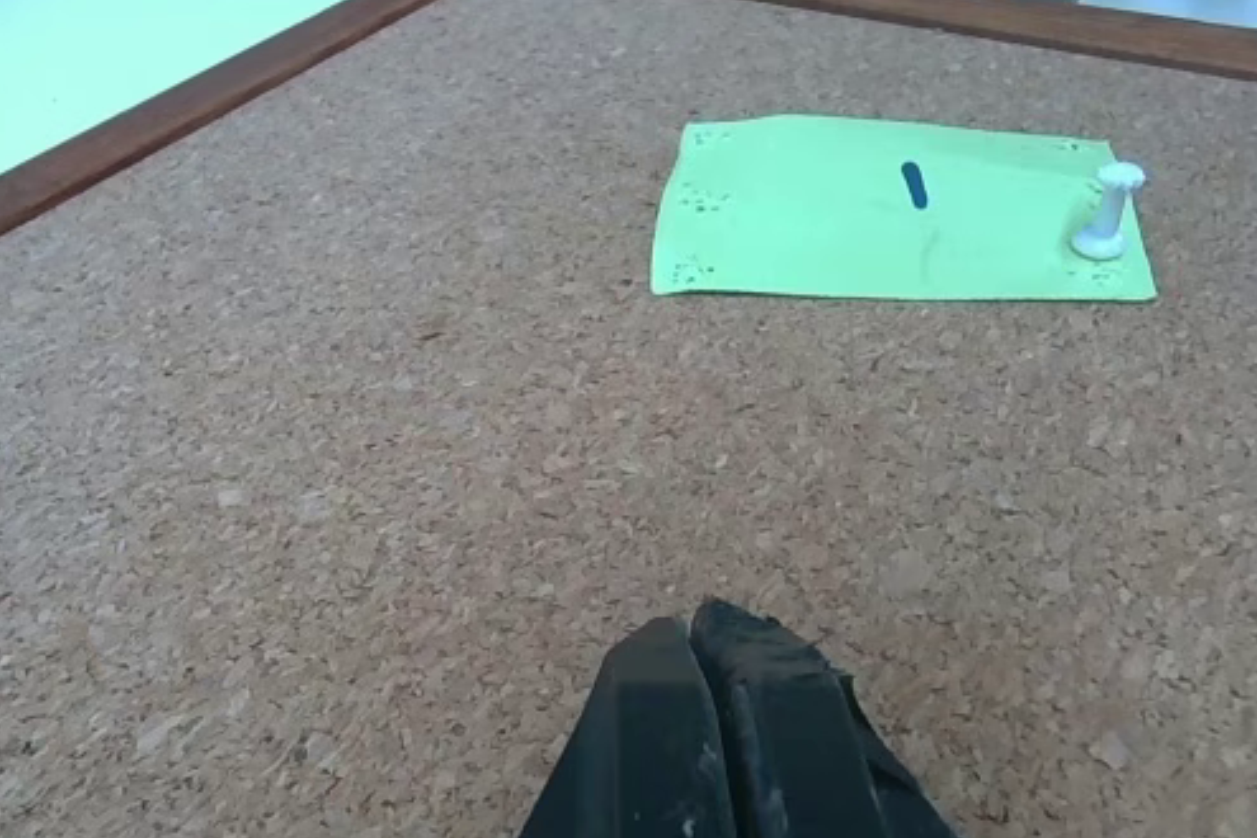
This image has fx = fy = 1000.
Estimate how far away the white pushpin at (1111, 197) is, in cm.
14.1
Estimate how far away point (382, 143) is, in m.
0.197
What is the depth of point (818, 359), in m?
0.139
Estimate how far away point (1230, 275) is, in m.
0.146
